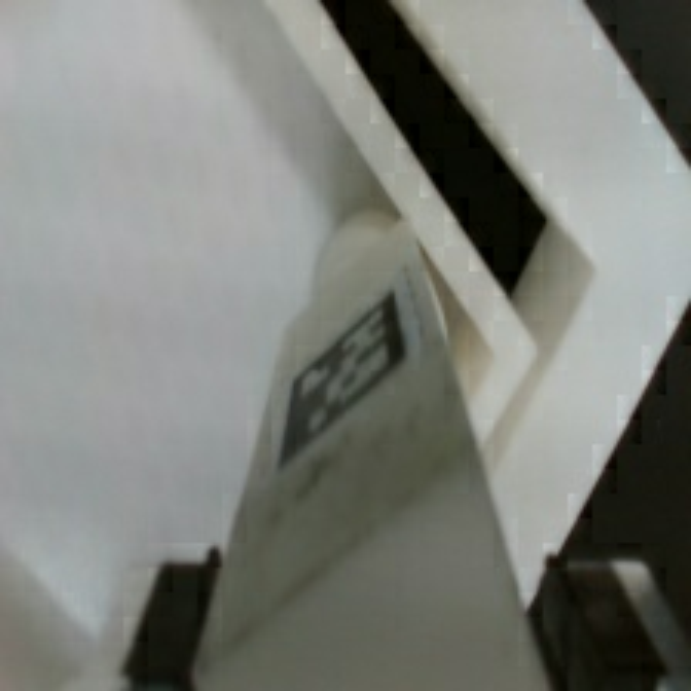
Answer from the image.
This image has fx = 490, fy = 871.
whats closer to the camera the spot at pixel (128, 556) or the spot at pixel (630, 331)
The spot at pixel (630, 331).
How far from the spot at pixel (667, 451) is the spot at pixel (498, 220)?
2.6 inches.
Find out if the spot at pixel (7, 254) is farther than 4 inches from the camera
Reply YES or NO.
YES.
What depth does the camera see the spot at pixel (131, 402) at?
5.6 inches.
Is the spot at pixel (211, 97) less than 10 inches out from the lens? Reply YES or NO.
YES.
